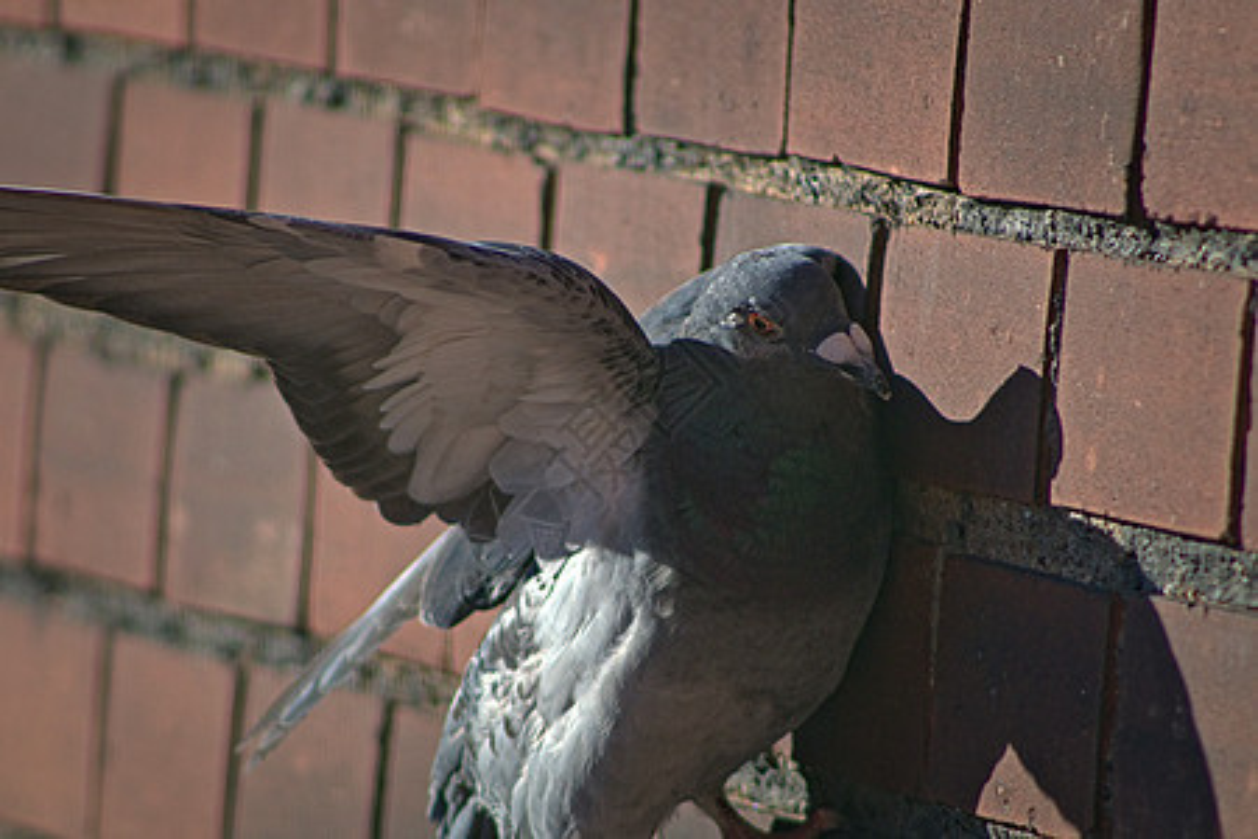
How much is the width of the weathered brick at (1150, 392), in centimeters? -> 6.5 cm.
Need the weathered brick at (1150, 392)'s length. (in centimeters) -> 9.5 cm.
